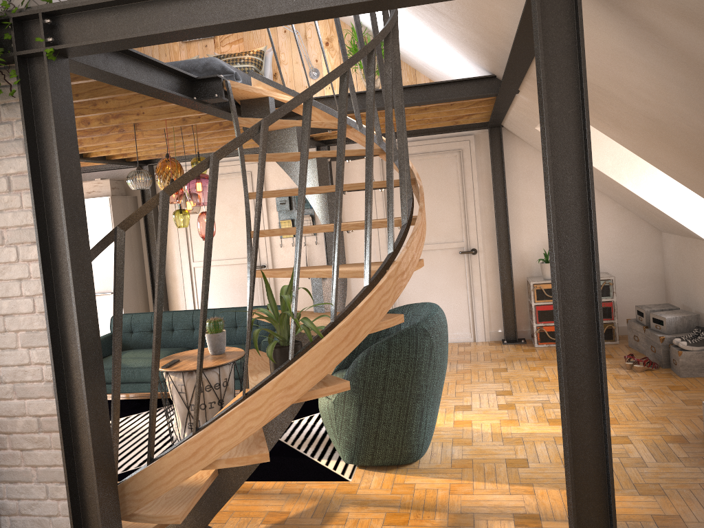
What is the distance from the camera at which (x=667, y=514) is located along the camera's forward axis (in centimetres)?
302

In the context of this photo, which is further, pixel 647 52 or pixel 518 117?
pixel 518 117

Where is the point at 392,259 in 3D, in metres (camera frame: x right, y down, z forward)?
(0.20, 0.11, 3.02)

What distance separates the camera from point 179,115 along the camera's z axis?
13.8 feet

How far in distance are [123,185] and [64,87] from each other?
5245 mm

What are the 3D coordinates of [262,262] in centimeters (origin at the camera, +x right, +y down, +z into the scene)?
(-107, 29, 724)

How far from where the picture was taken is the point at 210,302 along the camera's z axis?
7.43 metres

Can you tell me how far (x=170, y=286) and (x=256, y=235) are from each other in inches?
209

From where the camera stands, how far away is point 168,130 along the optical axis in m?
5.14

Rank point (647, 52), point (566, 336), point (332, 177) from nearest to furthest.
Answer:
1. point (566, 336)
2. point (647, 52)
3. point (332, 177)

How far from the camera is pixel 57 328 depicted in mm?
2416

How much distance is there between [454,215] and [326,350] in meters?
4.40

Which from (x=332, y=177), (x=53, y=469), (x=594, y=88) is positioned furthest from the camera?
(x=332, y=177)

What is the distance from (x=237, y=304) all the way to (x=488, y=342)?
2.98 metres

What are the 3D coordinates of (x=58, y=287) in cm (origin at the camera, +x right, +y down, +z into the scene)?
(-116, 20, 241)

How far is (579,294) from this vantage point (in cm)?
205

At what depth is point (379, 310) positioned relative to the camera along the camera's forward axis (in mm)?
2825

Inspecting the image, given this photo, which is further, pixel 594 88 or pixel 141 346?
pixel 141 346

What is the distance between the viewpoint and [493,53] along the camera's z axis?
12.4 ft

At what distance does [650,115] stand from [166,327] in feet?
15.3

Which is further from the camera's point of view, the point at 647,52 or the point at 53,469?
the point at 53,469

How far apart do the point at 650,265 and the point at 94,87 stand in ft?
18.6

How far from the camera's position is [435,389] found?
12.4ft
